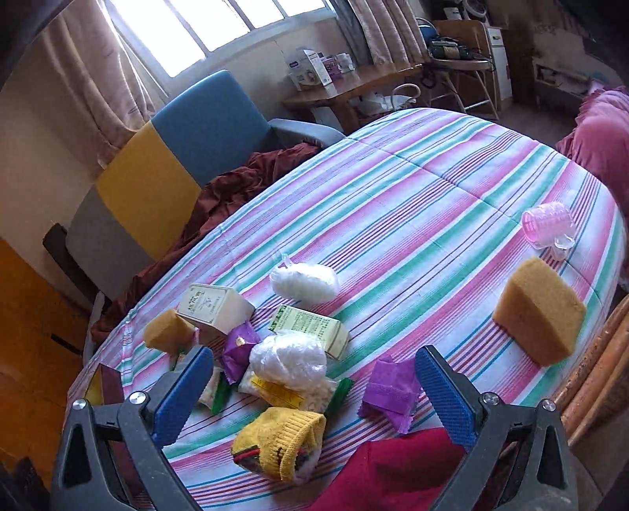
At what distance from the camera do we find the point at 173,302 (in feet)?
1.30

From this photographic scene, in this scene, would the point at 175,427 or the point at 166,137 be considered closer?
the point at 175,427

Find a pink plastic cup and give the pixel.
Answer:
(547,224)

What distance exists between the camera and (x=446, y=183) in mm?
278

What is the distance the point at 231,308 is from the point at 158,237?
0.85m

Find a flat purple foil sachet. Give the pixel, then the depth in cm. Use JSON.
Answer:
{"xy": [389, 393], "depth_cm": 14.1}

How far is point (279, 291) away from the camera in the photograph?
0.26m

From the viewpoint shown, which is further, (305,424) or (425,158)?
(425,158)

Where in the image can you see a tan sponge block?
[539,313]

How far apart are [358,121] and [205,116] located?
60.0cm

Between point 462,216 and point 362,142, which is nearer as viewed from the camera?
point 462,216

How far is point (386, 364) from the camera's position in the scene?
15.8 cm

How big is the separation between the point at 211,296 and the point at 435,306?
0.806 feet

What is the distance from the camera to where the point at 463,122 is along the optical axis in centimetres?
34.7

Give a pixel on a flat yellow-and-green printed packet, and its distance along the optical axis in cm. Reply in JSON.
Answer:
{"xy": [281, 391], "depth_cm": 19.2}

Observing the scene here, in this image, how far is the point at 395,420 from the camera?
0.419 feet

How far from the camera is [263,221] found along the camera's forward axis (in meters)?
0.40

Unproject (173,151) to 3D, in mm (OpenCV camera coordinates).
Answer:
(-545, -482, 742)

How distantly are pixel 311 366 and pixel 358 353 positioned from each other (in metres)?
0.05

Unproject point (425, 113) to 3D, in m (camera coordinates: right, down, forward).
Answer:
(0.256, -0.369, 0.415)

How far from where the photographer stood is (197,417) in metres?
0.23

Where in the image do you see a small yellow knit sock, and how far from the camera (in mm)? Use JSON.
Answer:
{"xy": [281, 442], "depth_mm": 142}
